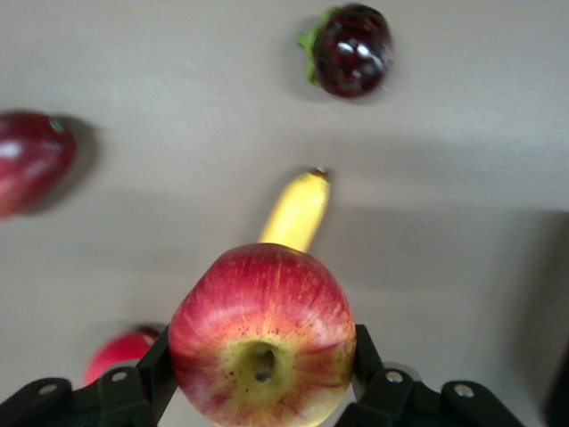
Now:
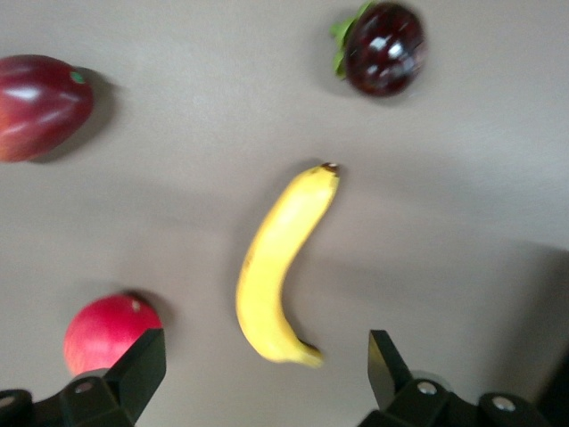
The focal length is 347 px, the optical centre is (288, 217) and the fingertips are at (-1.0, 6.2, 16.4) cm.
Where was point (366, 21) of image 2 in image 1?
[329, 28]
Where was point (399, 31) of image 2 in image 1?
[363, 33]
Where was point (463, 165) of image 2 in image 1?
[445, 149]
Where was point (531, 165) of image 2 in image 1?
[511, 138]
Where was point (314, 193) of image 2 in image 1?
[308, 200]
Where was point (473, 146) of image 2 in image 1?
[451, 130]
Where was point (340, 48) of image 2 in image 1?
[309, 57]
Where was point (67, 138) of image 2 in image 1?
[55, 186]
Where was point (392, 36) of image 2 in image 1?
[358, 39]
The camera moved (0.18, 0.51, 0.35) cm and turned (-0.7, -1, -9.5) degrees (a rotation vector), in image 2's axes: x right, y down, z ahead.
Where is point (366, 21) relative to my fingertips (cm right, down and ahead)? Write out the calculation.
Match in image 1: (329, 28)
Lens distortion: small
With the camera's turn undone = (329, 28) rotated by (0.7, 1, 9.5) degrees = (367, 32)
Shift in y = 32 − 21 = 11 px
Pixels from centre = 32 − 217 = -185 px
Depth = (focal length × move down − pixels from centre × move ahead) / shift = (347 × 0.51 − (-185) × 0.35) / 11 = (176.97 − (-64.75)) / 11 = 241.72 / 11 = 22.0 cm
Right of the camera ≈ 5.0 cm
Down from the camera ≈ -12.6 cm
Offset = (right, down, depth) − fingertips = (5.0, -12.6, 22.0) − (-1.0, 6.2, 16.4) = (6.0, -18.8, 5.6) cm
Between the fingers? no
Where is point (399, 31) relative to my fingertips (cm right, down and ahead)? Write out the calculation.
Match in image 1: (363, 33)
Lens distortion: small, but there's too little parallax to triangulate reliably
Depth ≈ 21.8 cm
Right of the camera = (x − centre x) × depth / focal length = (399 − 288) × 21.8 / 347 = 7.0 cm
Down from the camera = (y − centre y) × depth / focal length = (31 − 217) × 21.8 / 347 = -11.7 cm
Offset = (right, down, depth) − fingertips = (7.0, -11.7, 21.8) − (-1.0, 6.2, 16.4) = (8.0, -17.9, 5.4) cm
Between the fingers? no
